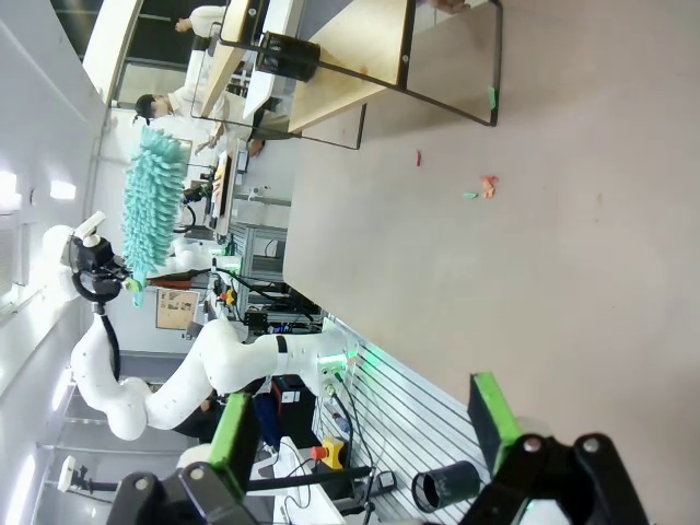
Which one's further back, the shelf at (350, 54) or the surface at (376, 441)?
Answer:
the surface at (376, 441)
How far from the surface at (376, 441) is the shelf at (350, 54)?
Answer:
33.9 in
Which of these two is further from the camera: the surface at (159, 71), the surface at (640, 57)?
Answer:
the surface at (159, 71)
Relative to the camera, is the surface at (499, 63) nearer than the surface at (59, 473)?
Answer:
yes
